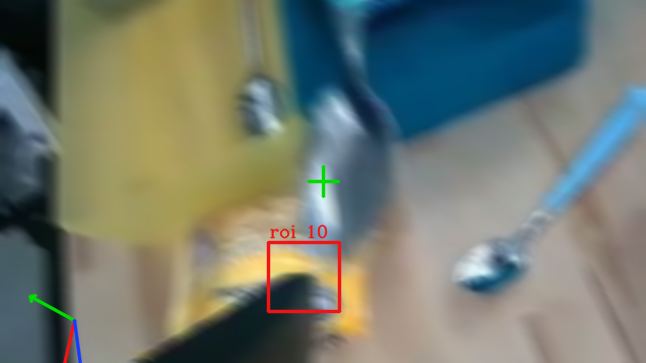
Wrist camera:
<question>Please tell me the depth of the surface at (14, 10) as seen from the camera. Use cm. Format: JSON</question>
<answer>{"answer_cm": 62.9}</answer>
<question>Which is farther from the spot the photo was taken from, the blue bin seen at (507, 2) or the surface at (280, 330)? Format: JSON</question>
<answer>{"answer": "blue bin seen at (507, 2)"}</answer>
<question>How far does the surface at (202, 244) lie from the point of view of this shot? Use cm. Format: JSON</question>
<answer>{"answer_cm": 43.5}</answer>
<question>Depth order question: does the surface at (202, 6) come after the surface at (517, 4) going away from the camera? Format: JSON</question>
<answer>{"answer": true}</answer>
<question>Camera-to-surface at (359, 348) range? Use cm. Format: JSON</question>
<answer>{"answer_cm": 39.5}</answer>
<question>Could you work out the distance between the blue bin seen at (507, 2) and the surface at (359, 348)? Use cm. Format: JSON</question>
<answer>{"answer_cm": 25.2}</answer>
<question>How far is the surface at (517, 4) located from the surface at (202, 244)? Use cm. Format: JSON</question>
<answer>{"answer_cm": 26.4}</answer>
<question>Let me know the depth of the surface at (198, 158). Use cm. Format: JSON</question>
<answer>{"answer_cm": 52.3}</answer>
